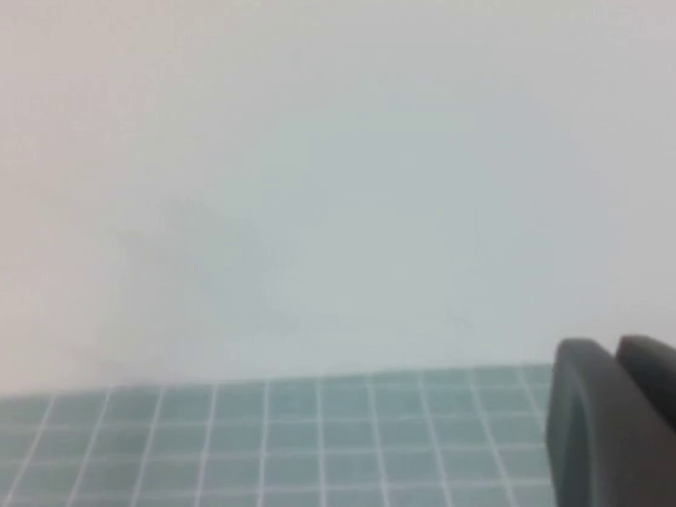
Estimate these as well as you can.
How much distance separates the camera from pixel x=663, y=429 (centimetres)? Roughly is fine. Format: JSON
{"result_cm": 9}
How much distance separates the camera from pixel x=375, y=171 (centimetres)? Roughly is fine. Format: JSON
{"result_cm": 51}
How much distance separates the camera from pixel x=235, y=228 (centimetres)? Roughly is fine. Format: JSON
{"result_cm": 52}
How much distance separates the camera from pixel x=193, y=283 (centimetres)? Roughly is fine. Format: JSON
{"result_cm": 53}
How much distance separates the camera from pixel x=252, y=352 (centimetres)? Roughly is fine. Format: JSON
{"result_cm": 56}
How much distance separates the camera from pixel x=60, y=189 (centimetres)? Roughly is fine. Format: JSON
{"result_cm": 50}
